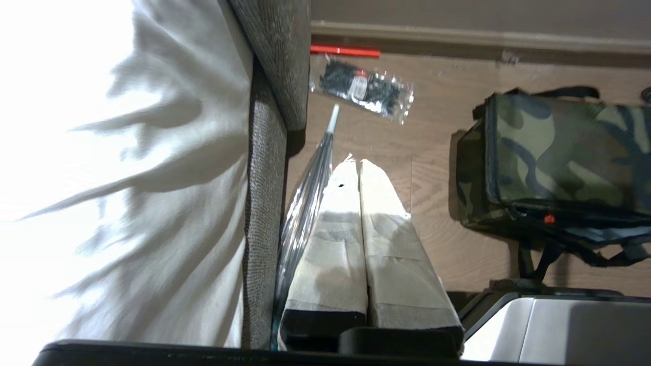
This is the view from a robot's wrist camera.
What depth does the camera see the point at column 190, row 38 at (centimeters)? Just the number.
22.1
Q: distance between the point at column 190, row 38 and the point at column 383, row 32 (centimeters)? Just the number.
58.3
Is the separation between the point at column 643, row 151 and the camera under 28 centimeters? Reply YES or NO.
NO.
